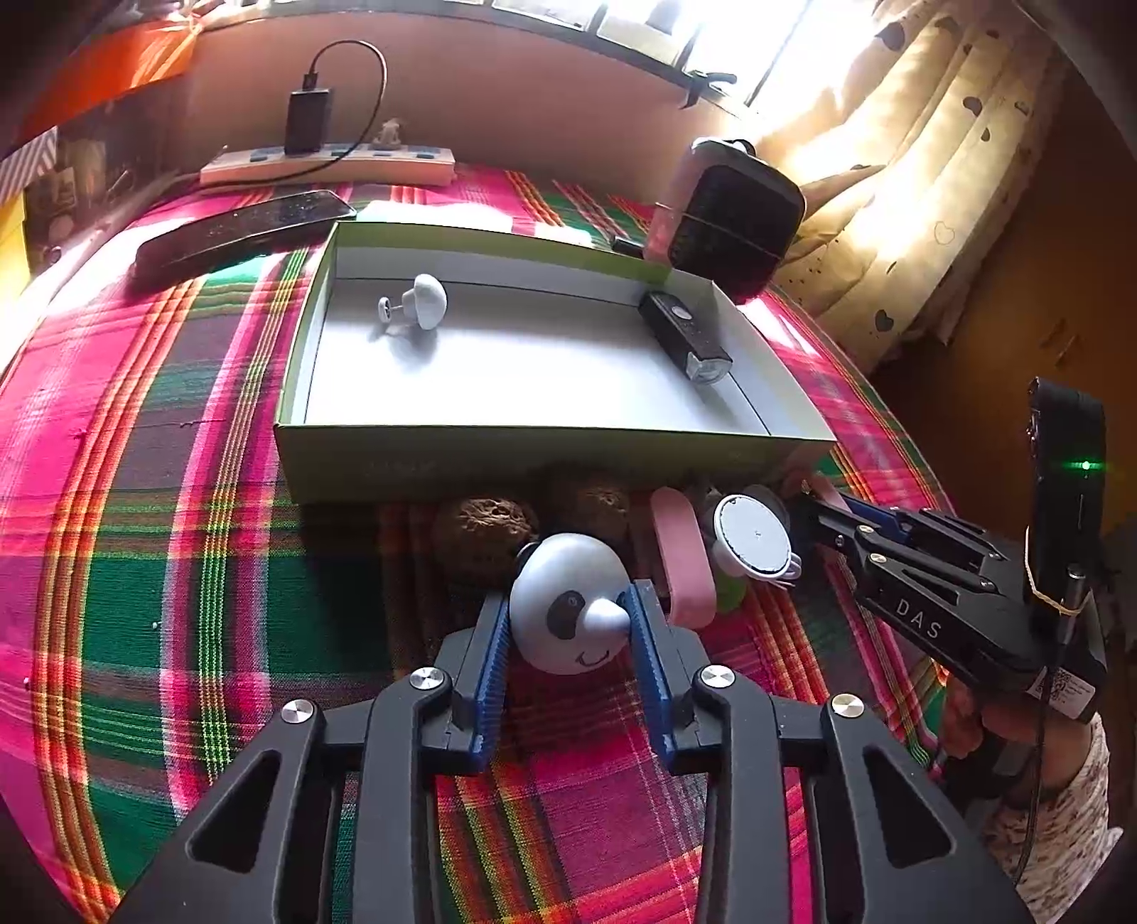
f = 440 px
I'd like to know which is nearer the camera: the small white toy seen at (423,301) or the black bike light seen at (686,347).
It looks like the small white toy is nearer.
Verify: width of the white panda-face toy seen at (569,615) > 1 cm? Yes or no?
yes
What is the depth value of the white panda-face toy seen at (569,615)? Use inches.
Approximately 4.3 in.
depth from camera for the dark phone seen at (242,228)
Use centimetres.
The camera is 18.7 cm from the dark phone seen at (242,228).
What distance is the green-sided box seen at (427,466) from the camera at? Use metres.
That's 0.124 m.
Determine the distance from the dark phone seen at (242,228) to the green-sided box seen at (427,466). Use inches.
Around 9.4 in, point to point.
